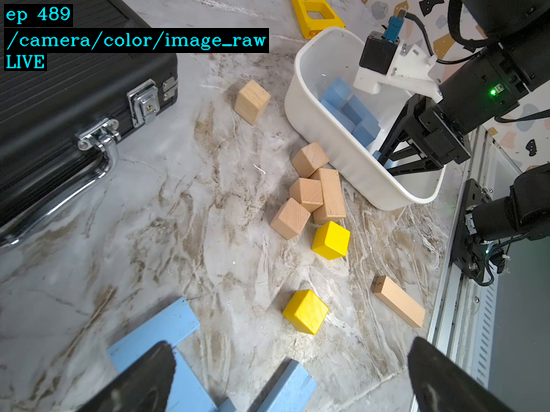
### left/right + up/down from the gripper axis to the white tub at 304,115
16 mm right and 62 mm up, roughly.

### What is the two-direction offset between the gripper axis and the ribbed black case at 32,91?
172 mm left and 88 mm up.

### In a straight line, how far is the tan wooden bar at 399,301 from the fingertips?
The tan wooden bar at 399,301 is 252 mm away.

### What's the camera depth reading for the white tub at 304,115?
That's 292 mm.

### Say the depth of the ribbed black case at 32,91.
Somewhere near 157 mm.

